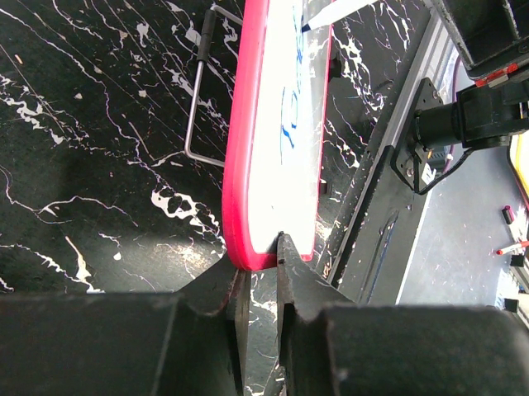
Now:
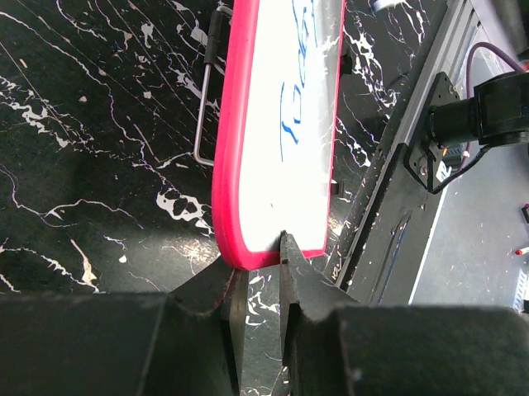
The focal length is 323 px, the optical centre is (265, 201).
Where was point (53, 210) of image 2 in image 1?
[47, 207]
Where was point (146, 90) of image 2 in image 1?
[141, 89]
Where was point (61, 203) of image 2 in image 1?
[56, 199]
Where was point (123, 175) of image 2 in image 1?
[118, 172]
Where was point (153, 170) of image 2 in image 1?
[148, 168]
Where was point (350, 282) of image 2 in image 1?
[340, 280]
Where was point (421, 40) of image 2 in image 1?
[406, 46]
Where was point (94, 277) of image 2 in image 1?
[89, 274]
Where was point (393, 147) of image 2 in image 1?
[381, 149]
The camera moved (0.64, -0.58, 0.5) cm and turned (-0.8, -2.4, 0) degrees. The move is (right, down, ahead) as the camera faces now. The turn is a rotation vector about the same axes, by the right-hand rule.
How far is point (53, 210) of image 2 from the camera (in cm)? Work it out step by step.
Same point in image 1: (47, 207)
Lens distortion: small
Without the rotation = (47, 207) rotated by (0.8, 2.4, 0) degrees = (66, 202)
Disparity in x = 66 - 53 = 13 px
Pixels from centre = 66 - 265 = -199 px
Depth = (focal length * move right - pixels from centre * move ahead) / disparity = (323 * 0.64 - (-199) * 0.5) / 13 = (206.72 - (-99.5)) / 13 = 306.22 / 13 = 23.6 cm
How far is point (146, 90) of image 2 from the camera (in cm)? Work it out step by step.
Same point in image 1: (141, 89)
Lens distortion: small
Without the rotation = (141, 89) rotated by (0.8, 2.4, 0) degrees = (156, 86)
Disparity in x = 156 - 146 = 10 px
Pixels from centre = 156 - 265 = -109 px
Depth = (focal length * move right - pixels from centre * move ahead) / disparity = (323 * 0.64 - (-109) * 0.5) / 10 = (206.72 - (-54.5)) / 10 = 261.22 / 10 = 26.1 cm
